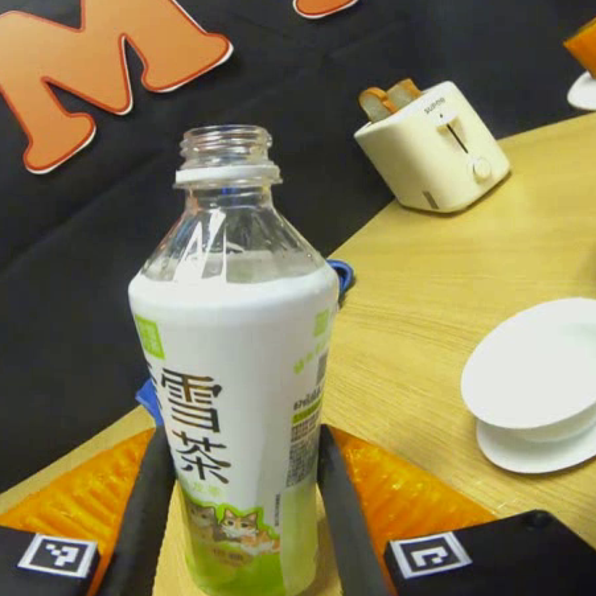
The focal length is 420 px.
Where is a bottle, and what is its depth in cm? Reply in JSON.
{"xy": [237, 286], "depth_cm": 9.0}
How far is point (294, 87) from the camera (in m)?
0.613
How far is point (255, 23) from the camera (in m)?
0.580
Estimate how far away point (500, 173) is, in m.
0.469
